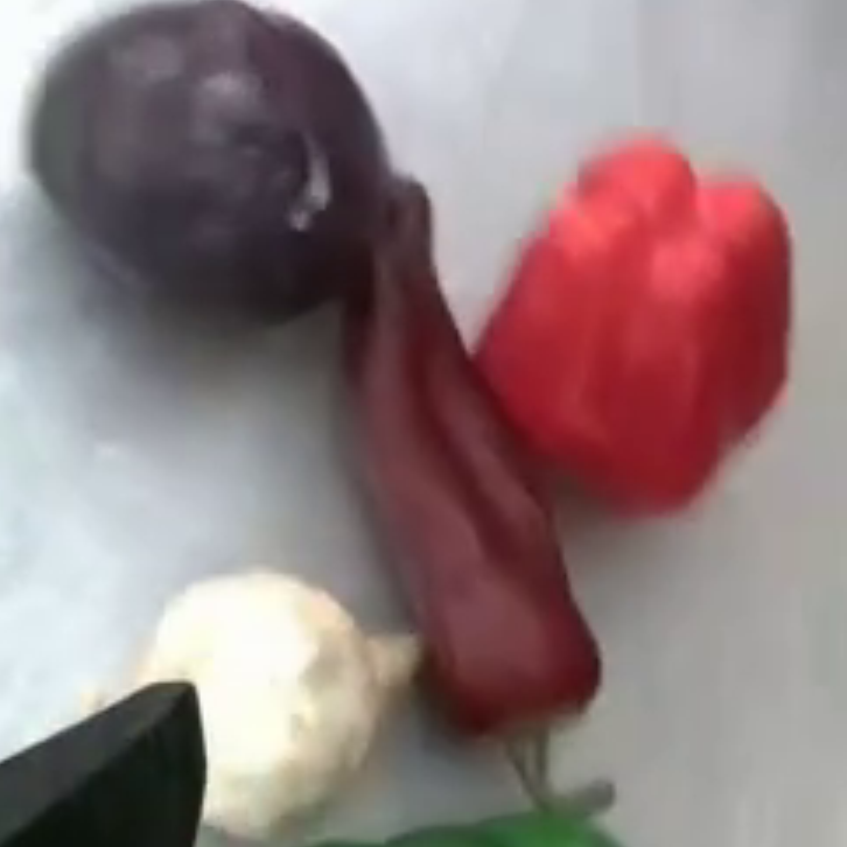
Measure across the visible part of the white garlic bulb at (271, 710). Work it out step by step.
Real span ≈ 4.1 cm
Opposite edges: (153, 644), (363, 762)
Span in pixels = √((363 − 153)² + (762 − 644)²) = 241 px
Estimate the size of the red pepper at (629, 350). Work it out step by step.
Real span ≈ 7.3 cm
Opposite edges: (543, 468), (752, 183)
Span in pixels = √((752 − 543)² + (468 − 183)²) = 353 px
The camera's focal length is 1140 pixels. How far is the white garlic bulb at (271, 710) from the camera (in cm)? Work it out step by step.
Depth = focal length × real span ÷ span in pixels = 1140 × 4.1 ÷ 241 = 19.4 cm
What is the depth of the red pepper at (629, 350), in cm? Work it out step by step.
Depth = focal length × real span ÷ span in pixels = 1140 × 7.3 ÷ 353 = 23.6 cm
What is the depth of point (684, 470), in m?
0.248
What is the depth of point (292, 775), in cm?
18.5
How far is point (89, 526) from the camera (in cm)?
22.0
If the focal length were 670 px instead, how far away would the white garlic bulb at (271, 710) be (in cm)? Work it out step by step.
Depth = focal length × real span ÷ span in pixels = 670 × 4.1 ÷ 241 = 11.4 cm
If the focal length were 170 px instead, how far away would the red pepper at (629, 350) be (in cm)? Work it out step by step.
Depth = focal length × real span ÷ span in pixels = 170 × 7.3 ÷ 353 = 3.5 cm
